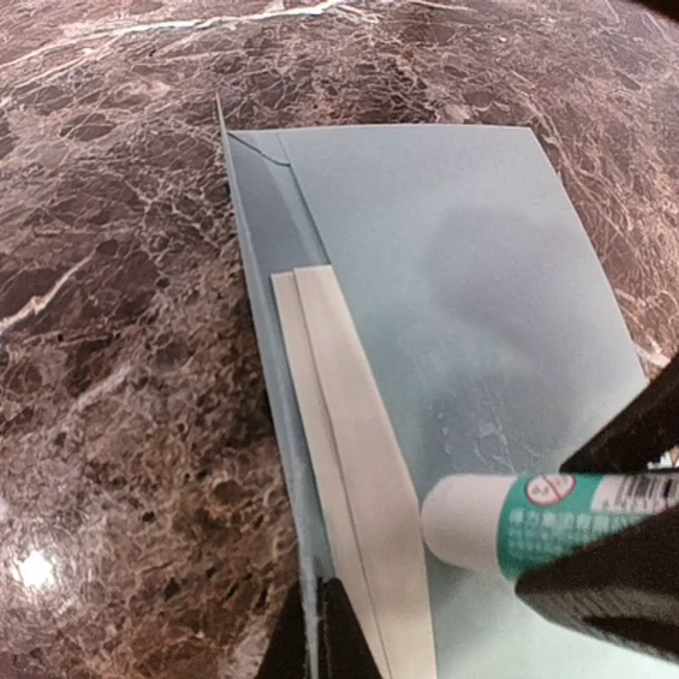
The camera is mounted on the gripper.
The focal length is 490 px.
Query: Would an on-camera flash light the envelope at pixel (x=446, y=227) less strongly than the green-and-white glue stick at pixel (x=508, y=526)?
Result: yes
Query: Turn the image upside down: which of the envelope at pixel (x=446, y=227) or the green-and-white glue stick at pixel (x=508, y=526) would now appear lower?
Result: the envelope
Query: Would the green-and-white glue stick at pixel (x=508, y=526) lead if the green-and-white glue stick at pixel (x=508, y=526) and the envelope at pixel (x=446, y=227) got reeled in toward the camera together?
Result: yes
